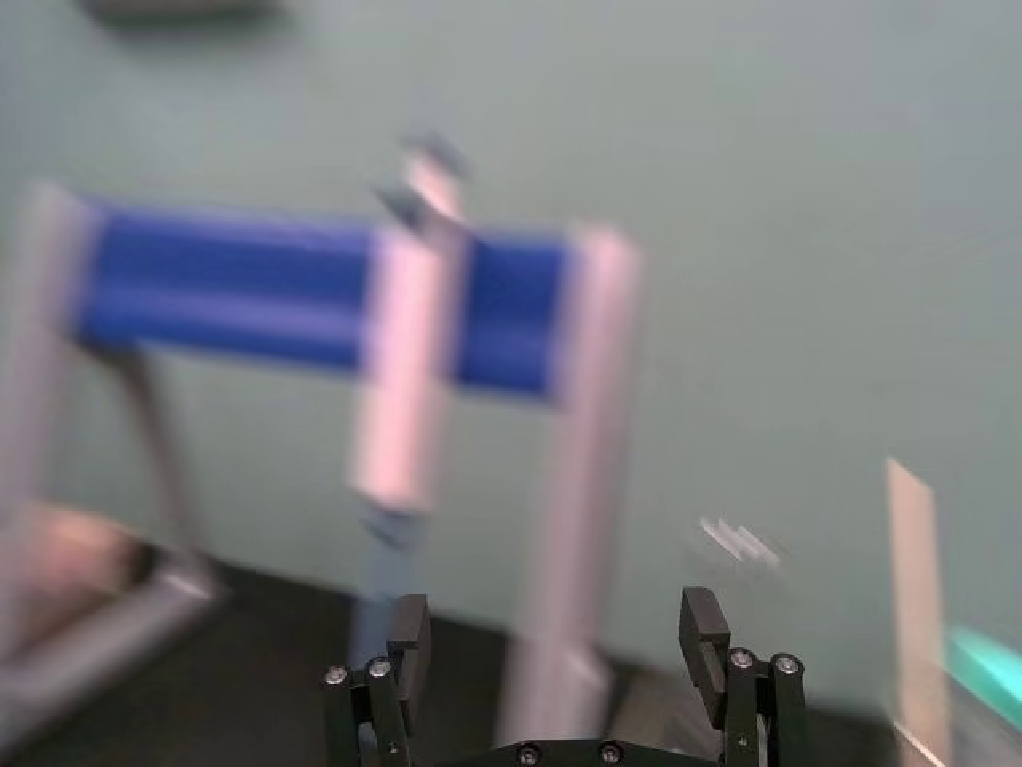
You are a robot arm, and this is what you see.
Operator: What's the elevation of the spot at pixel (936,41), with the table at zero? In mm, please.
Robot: Its height is 444 millimetres.
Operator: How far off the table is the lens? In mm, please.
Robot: It's 273 millimetres up.
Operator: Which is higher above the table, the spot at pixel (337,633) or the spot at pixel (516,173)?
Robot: The spot at pixel (516,173) is higher.
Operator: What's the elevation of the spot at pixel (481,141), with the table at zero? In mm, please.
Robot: It's 374 millimetres up.
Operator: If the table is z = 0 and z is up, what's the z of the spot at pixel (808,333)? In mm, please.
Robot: Its height is 198 millimetres.
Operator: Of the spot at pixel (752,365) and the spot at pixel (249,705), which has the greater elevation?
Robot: It's the spot at pixel (752,365).
